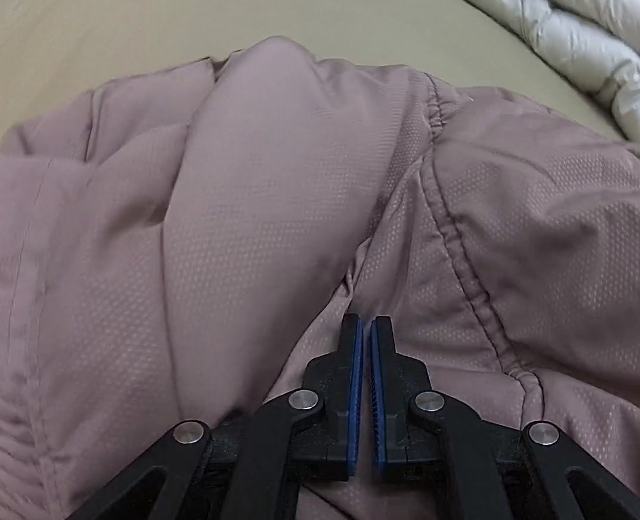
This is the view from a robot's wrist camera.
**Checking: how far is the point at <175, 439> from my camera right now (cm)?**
7.0 cm

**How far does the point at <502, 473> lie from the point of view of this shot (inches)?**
2.4 in

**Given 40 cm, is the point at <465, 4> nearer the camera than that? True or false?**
False

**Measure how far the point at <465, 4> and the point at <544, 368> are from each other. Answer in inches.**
35.2 in

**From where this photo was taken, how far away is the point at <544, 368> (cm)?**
11.9 cm

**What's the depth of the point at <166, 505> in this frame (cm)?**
5.2 cm

